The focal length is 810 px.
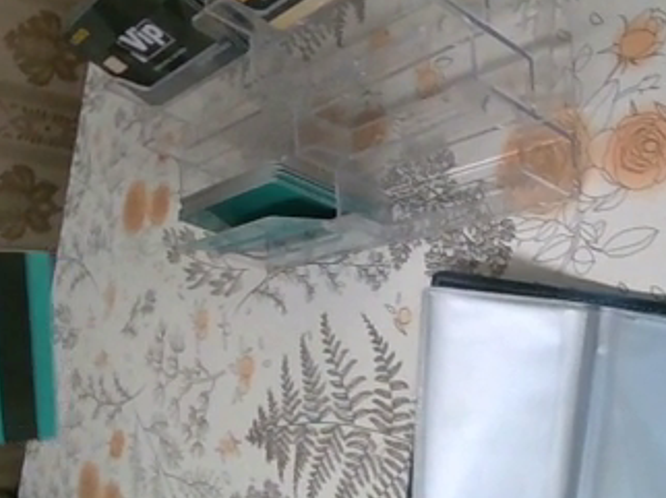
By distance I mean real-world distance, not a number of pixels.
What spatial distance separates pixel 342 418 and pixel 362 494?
36 millimetres

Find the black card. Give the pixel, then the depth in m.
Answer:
(152,34), 0.351 m

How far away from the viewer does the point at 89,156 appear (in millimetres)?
666

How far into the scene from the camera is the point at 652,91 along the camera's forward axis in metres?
0.261

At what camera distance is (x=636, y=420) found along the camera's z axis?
9.55 inches

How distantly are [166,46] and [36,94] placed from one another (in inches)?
17.09

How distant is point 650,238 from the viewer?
256 mm

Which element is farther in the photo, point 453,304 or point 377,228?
point 377,228

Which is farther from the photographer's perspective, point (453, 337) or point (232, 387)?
point (232, 387)

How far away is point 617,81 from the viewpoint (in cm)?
27.3

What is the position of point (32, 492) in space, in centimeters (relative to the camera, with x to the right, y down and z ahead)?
(-24.4, 19.8, 67.1)

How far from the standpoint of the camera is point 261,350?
0.428 meters

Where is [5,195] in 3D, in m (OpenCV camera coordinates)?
(-0.292, -0.048, 0.732)

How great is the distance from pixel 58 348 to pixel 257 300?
297 mm

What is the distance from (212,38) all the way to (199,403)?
227 millimetres

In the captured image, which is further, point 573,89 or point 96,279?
point 96,279

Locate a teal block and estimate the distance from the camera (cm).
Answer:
[265,199], 35.1 cm

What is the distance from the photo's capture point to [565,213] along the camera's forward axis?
284 mm

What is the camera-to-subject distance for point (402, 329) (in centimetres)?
34.5
